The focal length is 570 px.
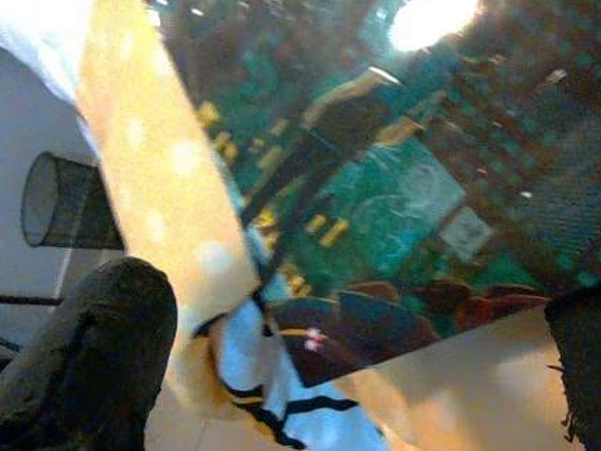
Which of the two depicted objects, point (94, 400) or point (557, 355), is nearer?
point (94, 400)

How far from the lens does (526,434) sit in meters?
0.108

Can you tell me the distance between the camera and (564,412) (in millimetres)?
100

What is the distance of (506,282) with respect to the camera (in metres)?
0.096

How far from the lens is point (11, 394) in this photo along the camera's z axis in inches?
2.51

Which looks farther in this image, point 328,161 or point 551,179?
point 328,161

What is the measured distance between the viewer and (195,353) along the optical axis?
0.197 meters

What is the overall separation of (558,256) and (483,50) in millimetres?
37

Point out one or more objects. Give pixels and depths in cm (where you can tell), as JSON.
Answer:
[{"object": "dark wire bin", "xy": [63, 203]}, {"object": "glossy cover", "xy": [434, 126], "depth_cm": 10.4}]

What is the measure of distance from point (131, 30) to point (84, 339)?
145 millimetres

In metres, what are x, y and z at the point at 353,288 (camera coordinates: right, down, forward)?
(0.011, 0.013, 0.119)

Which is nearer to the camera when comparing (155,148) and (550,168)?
(550,168)

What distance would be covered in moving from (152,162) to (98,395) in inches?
4.51

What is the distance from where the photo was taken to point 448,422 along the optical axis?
0.404ft

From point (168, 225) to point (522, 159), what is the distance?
0.351 feet

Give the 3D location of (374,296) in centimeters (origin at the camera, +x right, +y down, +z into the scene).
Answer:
(1.5, 1.5, 11.6)

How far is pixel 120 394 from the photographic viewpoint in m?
0.072

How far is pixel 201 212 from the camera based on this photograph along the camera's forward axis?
6.13 inches
